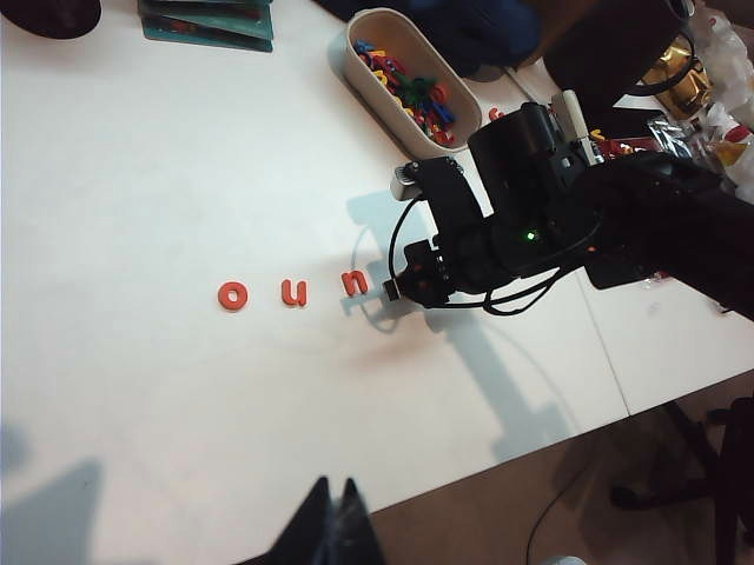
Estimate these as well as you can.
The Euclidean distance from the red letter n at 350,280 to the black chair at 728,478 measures 135 cm.
